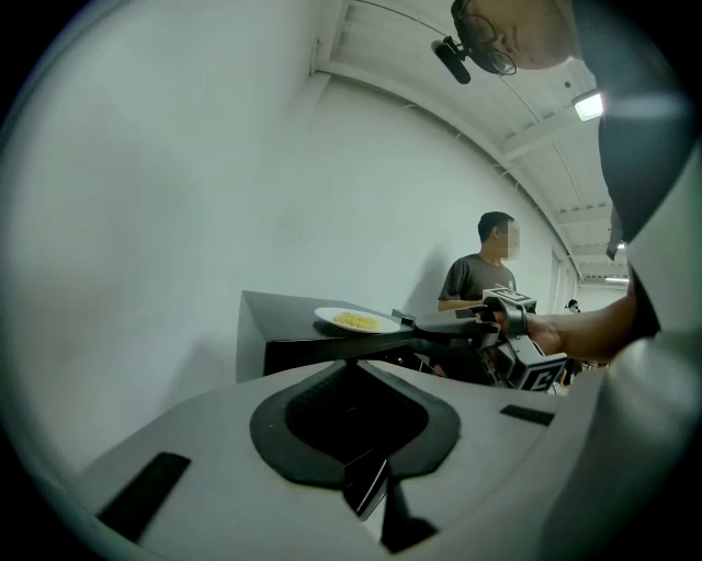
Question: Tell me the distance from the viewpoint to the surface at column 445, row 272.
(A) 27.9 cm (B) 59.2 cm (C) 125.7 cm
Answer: C

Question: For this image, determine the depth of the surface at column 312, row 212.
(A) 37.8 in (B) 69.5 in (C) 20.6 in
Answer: A

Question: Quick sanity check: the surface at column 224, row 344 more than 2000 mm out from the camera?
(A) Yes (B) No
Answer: B

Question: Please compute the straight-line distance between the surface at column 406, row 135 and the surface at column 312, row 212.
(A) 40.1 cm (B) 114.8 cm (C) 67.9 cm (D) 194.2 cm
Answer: B

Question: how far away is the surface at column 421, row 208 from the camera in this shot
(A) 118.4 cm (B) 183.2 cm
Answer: A

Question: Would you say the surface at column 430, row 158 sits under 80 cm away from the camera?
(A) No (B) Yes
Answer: A

